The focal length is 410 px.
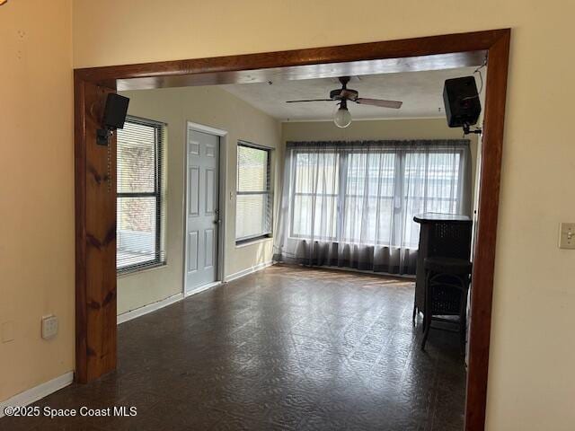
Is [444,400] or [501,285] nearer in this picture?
[501,285]

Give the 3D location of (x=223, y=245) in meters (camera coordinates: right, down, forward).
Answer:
(-0.89, 0.42, 5.67)

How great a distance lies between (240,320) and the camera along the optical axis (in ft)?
13.8

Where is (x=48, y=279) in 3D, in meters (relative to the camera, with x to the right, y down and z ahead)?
(-1.50, 0.40, 2.57)

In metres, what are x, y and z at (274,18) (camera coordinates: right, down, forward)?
(-0.07, -1.03, 2.14)

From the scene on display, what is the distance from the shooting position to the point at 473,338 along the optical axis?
6.17ft

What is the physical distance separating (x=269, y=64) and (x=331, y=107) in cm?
397

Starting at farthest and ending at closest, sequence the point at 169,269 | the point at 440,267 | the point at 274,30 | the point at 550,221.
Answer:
the point at 169,269, the point at 440,267, the point at 274,30, the point at 550,221

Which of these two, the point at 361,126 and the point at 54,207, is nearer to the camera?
the point at 54,207

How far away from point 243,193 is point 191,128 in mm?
1648

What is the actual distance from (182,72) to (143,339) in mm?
2372

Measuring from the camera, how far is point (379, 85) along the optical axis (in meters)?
4.71

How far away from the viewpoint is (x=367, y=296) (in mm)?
5289

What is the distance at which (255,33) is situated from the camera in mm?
2186

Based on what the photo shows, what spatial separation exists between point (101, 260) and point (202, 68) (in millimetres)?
1470

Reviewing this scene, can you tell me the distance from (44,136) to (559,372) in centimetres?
298

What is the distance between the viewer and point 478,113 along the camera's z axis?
2043 millimetres

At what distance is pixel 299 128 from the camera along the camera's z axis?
23.3ft

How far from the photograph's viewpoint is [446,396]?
9.04ft

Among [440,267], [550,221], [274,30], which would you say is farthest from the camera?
[440,267]

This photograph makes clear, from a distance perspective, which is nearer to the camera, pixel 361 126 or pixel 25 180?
pixel 25 180

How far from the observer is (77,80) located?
8.61 feet

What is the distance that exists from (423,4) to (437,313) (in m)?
2.93
